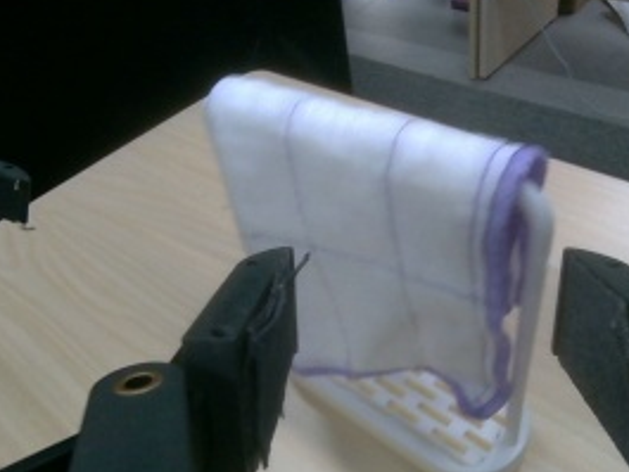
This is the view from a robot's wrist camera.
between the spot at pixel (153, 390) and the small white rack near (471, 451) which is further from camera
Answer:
The small white rack near (471, 451) is more distant.
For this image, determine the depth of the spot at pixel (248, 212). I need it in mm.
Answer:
About 235mm.
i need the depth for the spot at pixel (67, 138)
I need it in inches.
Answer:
Depth: 48.1in.
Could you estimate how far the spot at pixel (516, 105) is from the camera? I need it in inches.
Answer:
The spot at pixel (516, 105) sits about 61.0in away.
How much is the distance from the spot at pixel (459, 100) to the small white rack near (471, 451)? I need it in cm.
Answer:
I get 152.3cm.
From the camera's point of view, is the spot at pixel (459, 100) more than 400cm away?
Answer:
No
